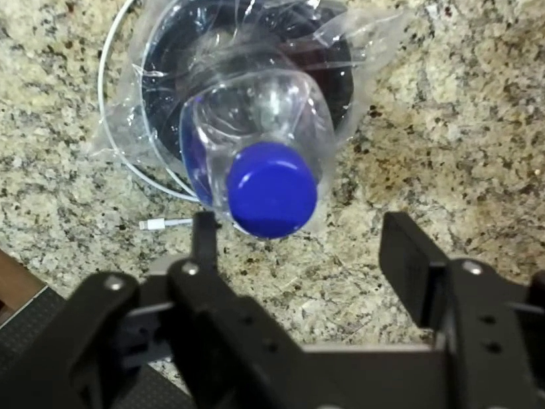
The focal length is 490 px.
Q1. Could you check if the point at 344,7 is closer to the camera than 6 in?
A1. Nope.

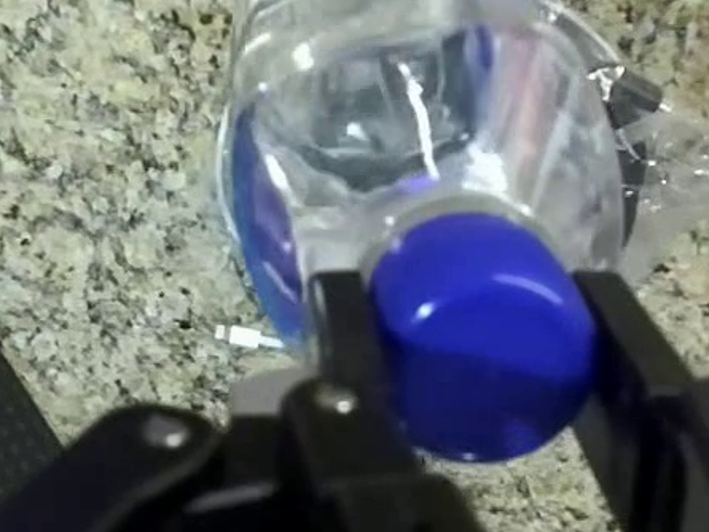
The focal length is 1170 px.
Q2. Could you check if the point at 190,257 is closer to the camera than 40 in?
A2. Yep.

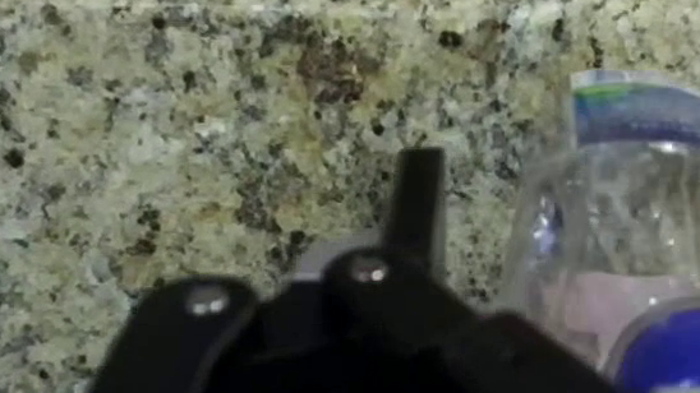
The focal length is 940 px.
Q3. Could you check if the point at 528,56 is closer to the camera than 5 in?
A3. Nope.

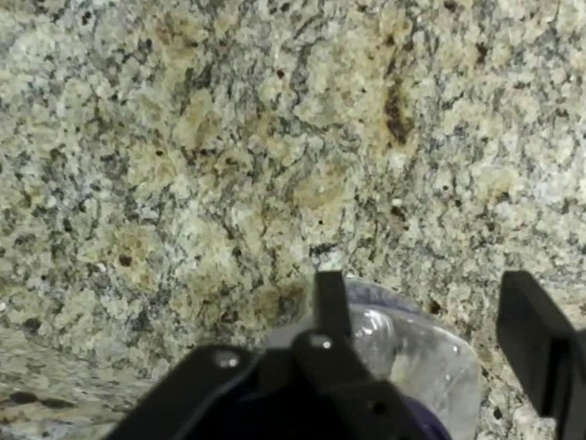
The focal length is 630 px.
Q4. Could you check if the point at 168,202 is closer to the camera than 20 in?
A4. Yep.

